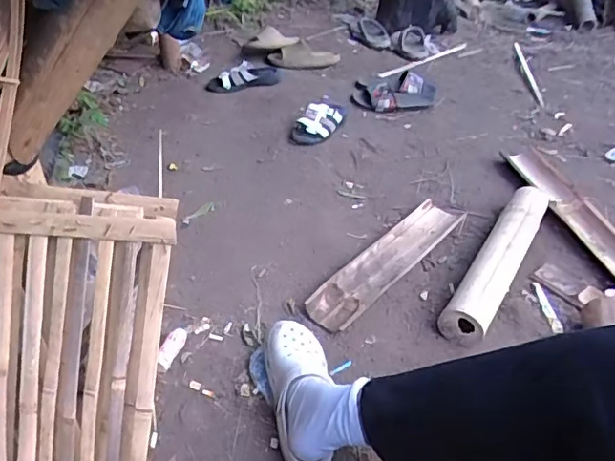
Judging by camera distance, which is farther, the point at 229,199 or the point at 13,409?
the point at 229,199

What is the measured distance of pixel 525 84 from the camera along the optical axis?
2.022m

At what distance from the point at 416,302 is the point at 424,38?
1380 mm

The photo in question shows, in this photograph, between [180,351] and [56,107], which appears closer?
[56,107]

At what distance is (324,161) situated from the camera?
1.470 metres

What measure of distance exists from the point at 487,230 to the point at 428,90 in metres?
0.659

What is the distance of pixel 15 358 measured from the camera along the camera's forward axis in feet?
2.228

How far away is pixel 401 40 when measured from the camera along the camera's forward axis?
84.40 inches

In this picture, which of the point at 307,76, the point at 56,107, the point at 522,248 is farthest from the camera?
the point at 307,76

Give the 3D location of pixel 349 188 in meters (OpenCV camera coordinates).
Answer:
(0.110, -0.111, 1.443)

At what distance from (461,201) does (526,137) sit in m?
0.463

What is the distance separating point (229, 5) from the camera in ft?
6.840

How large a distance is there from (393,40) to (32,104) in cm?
175.2

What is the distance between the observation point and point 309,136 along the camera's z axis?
4.954 feet

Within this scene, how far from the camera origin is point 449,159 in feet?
5.168

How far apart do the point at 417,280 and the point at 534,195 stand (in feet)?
1.289

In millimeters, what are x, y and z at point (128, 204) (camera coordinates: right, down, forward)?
(-242, -35, 705)

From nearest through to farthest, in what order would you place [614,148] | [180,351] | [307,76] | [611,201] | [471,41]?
[180,351] → [611,201] → [614,148] → [307,76] → [471,41]

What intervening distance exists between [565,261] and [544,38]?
4.849 feet

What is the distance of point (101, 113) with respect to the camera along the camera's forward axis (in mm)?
1567

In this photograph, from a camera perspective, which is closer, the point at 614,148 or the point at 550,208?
the point at 550,208

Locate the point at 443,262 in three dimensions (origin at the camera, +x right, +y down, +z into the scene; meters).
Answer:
(0.303, 0.073, 1.255)

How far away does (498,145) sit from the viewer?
1.689m
